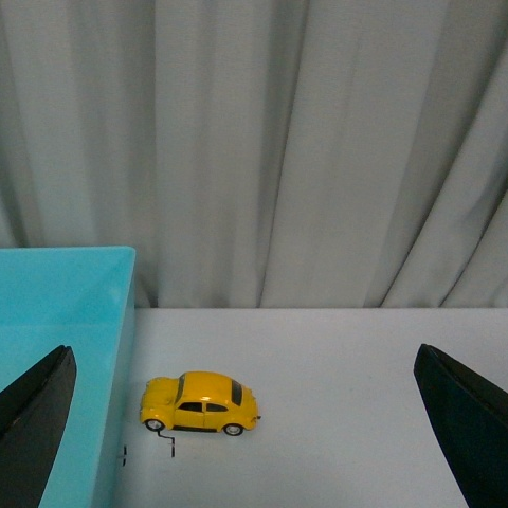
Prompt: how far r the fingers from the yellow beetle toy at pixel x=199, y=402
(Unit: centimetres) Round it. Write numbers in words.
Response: twenty-eight centimetres

